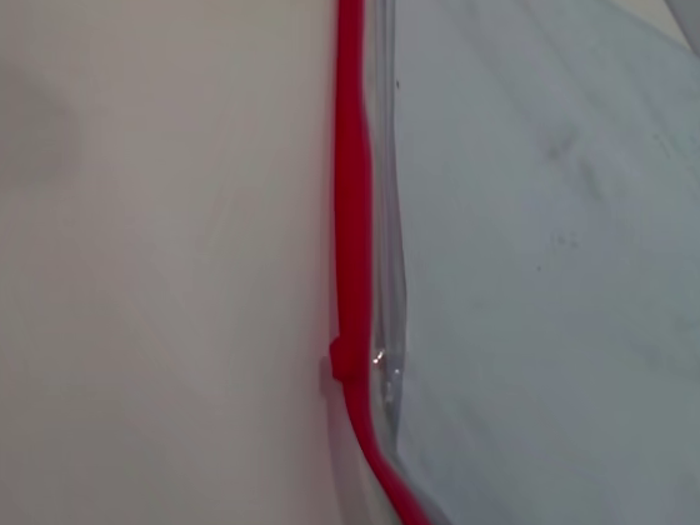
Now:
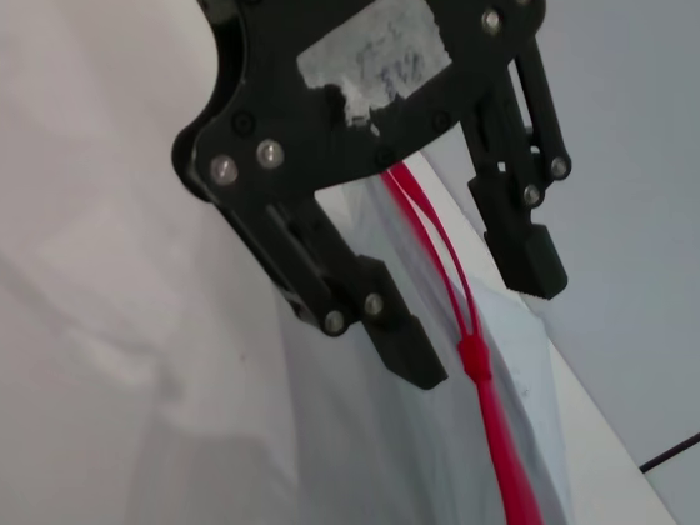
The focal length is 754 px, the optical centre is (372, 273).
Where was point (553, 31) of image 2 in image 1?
out of view
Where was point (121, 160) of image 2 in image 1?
out of view
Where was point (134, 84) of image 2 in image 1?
out of view
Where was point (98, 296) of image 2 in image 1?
out of view
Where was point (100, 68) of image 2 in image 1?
out of view
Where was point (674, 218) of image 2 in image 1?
out of view
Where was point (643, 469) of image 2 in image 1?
out of view
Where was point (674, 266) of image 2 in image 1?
out of view
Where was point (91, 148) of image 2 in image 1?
out of view
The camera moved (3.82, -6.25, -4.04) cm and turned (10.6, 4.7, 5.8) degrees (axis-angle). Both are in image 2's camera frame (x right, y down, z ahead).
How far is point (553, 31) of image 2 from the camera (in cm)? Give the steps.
Match in image 1: out of view, so can't triangulate
Depth ≈ 44.0 cm
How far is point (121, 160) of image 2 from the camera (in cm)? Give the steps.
Match in image 1: out of view, so can't triangulate
Depth ≈ 33.6 cm
